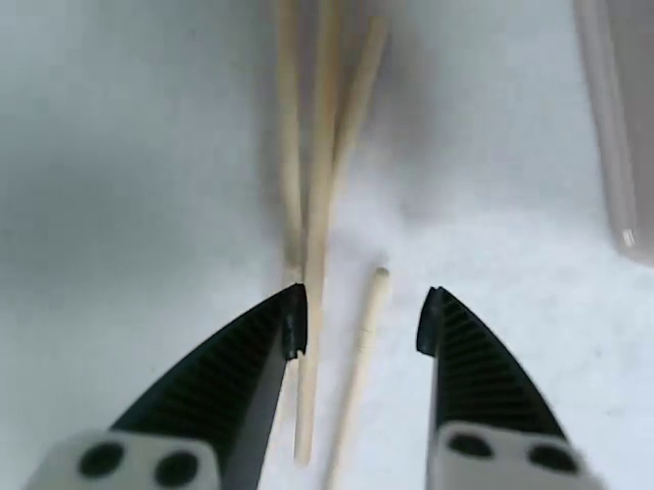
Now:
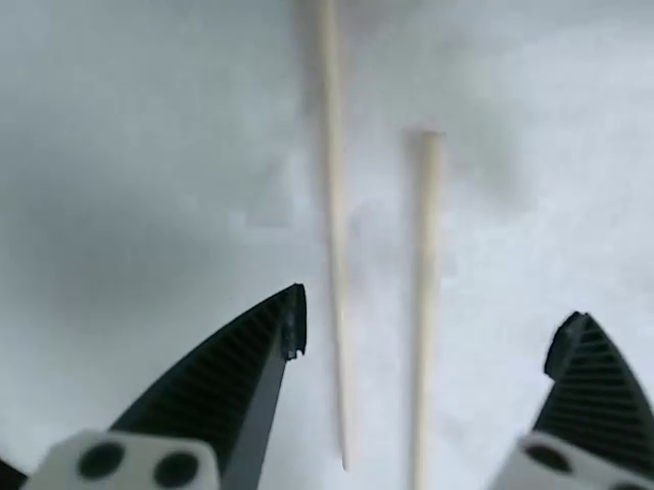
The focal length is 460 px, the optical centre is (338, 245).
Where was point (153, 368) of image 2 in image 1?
[68, 424]
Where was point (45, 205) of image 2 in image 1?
[4, 250]
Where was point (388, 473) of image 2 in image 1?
out of view
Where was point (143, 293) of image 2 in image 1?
[79, 351]
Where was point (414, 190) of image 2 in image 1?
[358, 306]
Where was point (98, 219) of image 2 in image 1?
[54, 274]
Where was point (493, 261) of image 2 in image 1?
[413, 380]
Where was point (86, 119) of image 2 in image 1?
[70, 183]
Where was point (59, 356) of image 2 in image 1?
out of view
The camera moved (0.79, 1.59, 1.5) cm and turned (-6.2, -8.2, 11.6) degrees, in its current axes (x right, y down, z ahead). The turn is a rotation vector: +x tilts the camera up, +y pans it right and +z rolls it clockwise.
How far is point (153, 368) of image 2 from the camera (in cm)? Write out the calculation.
Same point in image 1: (68, 424)
Lens distortion: small
Corrected for the turn = (68, 424) rotated by (6.2, 8.2, -11.6) degrees = (190, 399)
Disparity in x = 190 - 153 = 37 px
Pixels from centre = 190 - 338 = -148 px
Depth = (focal length × move right - pixels from centre × move ahead) / disparity = (460 × 0.79 - (-148) × 1.5) / 37 = (363.4 - (-222)) / 37 = 585.4 / 37 = 15.8 cm
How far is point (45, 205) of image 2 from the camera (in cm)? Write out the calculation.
Same point in image 1: (4, 250)
Lens distortion: small
Corrected for the turn = (4, 250) rotated by (6.2, 8.2, -11.6) degrees = (98, 257)
Disparity in x = 98 - 45 = 53 px
Pixels from centre = 98 - 338 = -240 px
Depth = (focal length × move right - pixels from centre × move ahead) / disparity = (460 × 0.79 - (-240) × 1.5) / 53 = (363.4 - (-360)) / 53 = 723.4 / 53 = 13.6 cm
